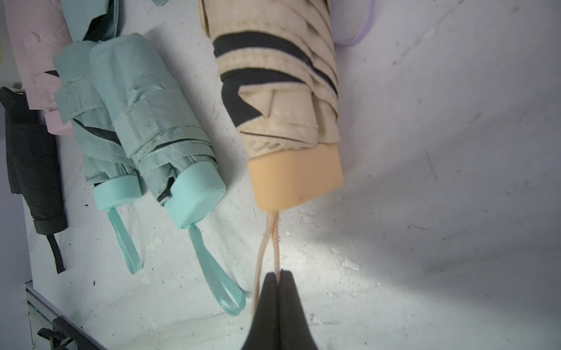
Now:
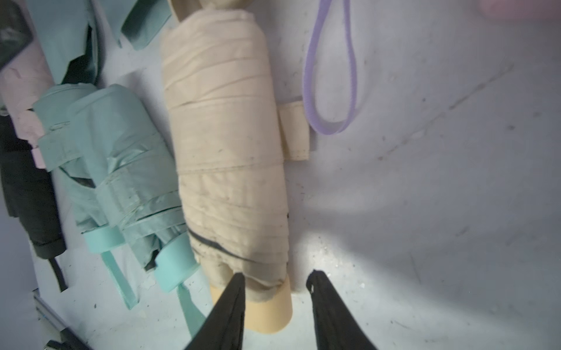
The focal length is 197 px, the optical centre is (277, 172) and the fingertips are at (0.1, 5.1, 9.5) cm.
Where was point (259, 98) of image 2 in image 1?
out of view
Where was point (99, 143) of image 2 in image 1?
[120, 79]
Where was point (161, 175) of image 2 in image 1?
[178, 110]
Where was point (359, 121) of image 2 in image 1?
[374, 31]
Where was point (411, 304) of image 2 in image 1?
[428, 203]
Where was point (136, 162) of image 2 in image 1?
[156, 97]
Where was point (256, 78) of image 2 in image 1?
out of view
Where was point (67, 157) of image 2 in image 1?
[83, 108]
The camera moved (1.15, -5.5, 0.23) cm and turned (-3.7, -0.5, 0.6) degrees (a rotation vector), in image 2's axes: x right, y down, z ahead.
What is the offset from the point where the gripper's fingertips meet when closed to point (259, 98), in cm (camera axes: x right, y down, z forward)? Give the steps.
Match in image 1: out of view, so can't triangulate
Depth ≈ 8.9 cm
Right of the camera ≈ -0.8 cm
Down from the camera ≈ -3.1 cm
From the fingertips = (right, down, depth) - fingertips = (-0.8, -3.1, 8.9) - (0.1, 5.1, 9.5) = (-0.9, -8.2, -0.6) cm
Between the fingers? no
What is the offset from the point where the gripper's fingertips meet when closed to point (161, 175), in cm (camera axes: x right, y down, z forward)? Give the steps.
Match in image 1: (178, 110)
Lens distortion: small
Corrected for the turn = (178, 110) rotated by (3.7, 0.5, -0.6) degrees = (177, 97)
Parallax in y = 97 - 175 = -78 px
Pixels from centre = 97 - 172 = -75 px
Depth = (focal length * move down - pixels from centre * move ahead) / parallax = (197 * (-5.5) - (-75) * 0.23) / (-78) = (-1083.5 - (-17.25)) / (-78) = -1066.25 / (-78) = 13.7 cm
Right of the camera = (x - centre x) * depth / focal length = (161 - 277) * 13.7 / 197 = -8.1 cm
Down from the camera = (y - centre y) * depth / focal length = (175 - 172) * 13.7 / 197 = 0.2 cm
From the fingertips = (right, down, depth) - fingertips = (-8.1, 0.2, 13.7) - (0.1, 5.1, 9.5) = (-8.2, -4.9, 4.2) cm
Between the fingers? no
